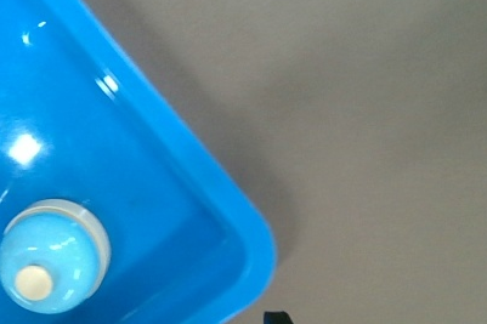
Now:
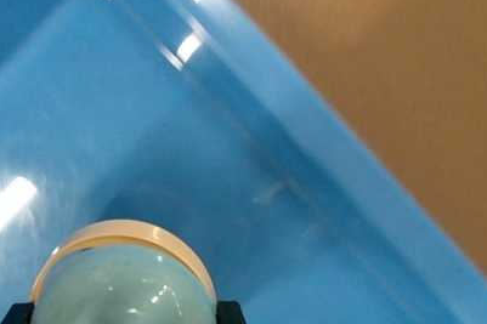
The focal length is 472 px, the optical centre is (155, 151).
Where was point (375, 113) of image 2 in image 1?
[172, 53]
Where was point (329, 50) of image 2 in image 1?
[142, 8]
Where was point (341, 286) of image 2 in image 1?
[149, 170]
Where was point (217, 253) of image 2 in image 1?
[69, 143]
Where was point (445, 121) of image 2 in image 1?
[217, 61]
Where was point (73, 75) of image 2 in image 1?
out of view
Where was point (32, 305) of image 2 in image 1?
on the gripper
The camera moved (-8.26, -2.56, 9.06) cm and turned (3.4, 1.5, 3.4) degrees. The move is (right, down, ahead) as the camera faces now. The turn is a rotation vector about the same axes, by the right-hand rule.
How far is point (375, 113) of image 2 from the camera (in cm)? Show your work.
Match in image 1: (172, 53)
Lens distortion: small
With the camera's turn undone = (172, 53) rotated by (-3.4, -1.5, -3.4) degrees = (155, 81)
Parallax in x = 155 - 375 = -220 px
Pixels from centre = 155 - 155 = 0 px
Depth = (focal length * move right - pixels from centre * move ahead) / parallax = (472 * (-8.26) - 0 * 9.06) / (-220) = (-3898.72 - 0) / (-220) = -3898.72 / (-220) = 17.7 cm
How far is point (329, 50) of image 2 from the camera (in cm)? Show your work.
Match in image 1: (142, 8)
Lens distortion: small
With the camera's turn undone = (142, 8) rotated by (-3.4, -1.5, -3.4) degrees = (122, 39)
Parallax in x = 122 - 329 = -207 px
Pixels from centre = 122 - 155 = -33 px
Depth = (focal length * move right - pixels from centre * move ahead) / parallax = (472 * (-8.26) - (-33) * 9.06) / (-207) = (-3898.72 - (-298.98)) / (-207) = -3599.74 / (-207) = 17.4 cm
